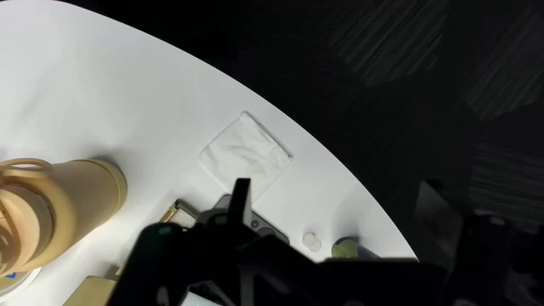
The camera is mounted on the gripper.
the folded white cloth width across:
11.5 centimeters.
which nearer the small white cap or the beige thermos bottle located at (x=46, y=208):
The beige thermos bottle.
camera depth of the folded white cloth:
49.5 centimeters.
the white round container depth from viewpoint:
39.2 centimeters.
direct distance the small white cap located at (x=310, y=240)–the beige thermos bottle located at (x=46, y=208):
38.1 centimeters.
